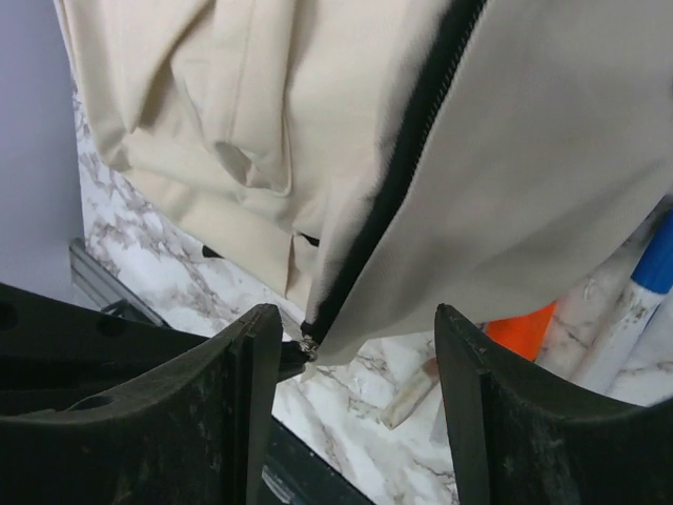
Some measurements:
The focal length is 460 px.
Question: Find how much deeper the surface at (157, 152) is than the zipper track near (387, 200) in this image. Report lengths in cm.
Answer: 22.4

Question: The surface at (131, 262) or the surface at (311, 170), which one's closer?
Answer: surface at (311, 170)

